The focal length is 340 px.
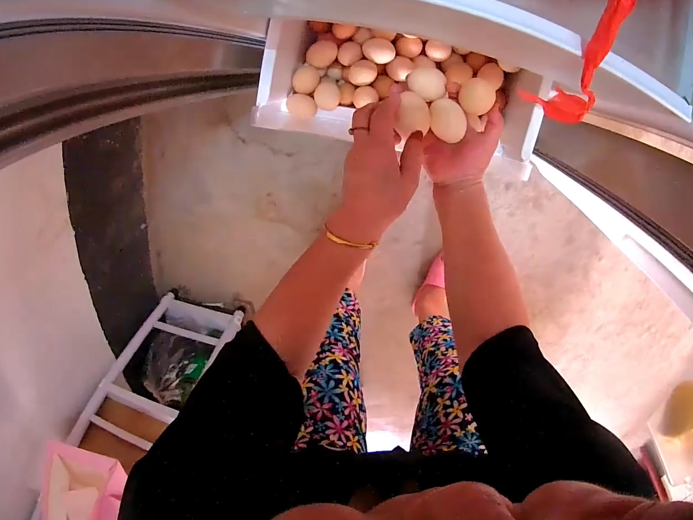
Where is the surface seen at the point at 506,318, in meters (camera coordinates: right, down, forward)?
(0.167, 0.065, 0.328)

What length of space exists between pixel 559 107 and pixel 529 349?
0.770ft

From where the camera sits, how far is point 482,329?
337mm

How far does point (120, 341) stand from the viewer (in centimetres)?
76.4

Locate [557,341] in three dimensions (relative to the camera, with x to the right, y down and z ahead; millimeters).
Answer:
(718, 295, 993)

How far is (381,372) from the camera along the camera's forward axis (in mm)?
1111

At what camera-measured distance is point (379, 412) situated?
47.54 inches

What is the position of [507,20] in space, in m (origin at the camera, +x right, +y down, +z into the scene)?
(0.082, -0.129, 0.133)

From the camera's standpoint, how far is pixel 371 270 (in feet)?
3.16

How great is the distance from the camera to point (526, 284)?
87.7cm

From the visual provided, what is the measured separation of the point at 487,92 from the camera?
45.5 cm

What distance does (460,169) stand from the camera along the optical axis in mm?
381

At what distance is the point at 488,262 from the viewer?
34.5 centimetres
